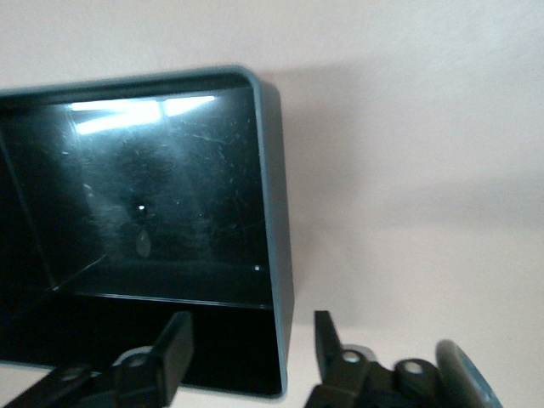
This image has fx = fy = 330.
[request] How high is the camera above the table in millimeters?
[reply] 277 mm
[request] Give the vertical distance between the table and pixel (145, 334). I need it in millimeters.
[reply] 58 mm
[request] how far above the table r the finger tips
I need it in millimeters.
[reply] 149 mm
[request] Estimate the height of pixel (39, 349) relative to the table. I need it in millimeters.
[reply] 94 mm
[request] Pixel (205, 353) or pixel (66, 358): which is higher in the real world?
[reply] Pixel (66, 358)
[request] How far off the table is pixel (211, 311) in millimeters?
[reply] 19 mm
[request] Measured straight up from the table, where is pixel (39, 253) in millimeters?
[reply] 17 mm
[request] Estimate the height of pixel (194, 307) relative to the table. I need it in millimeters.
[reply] 16 mm
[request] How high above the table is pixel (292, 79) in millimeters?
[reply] 0 mm
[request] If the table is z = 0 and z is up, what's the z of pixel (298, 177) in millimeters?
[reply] 0 mm
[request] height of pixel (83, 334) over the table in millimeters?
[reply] 70 mm
